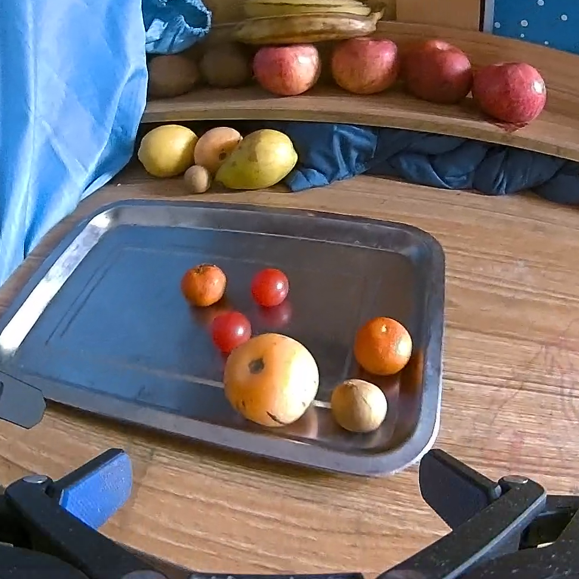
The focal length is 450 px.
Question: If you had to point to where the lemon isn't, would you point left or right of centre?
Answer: Right.

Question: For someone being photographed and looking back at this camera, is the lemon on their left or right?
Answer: Right.

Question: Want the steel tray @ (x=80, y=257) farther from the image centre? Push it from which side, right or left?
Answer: Right.

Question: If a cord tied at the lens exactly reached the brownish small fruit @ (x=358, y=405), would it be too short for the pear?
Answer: Yes.

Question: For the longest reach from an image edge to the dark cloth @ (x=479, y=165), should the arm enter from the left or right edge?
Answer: Left.

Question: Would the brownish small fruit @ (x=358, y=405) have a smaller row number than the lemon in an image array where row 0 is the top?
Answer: No.

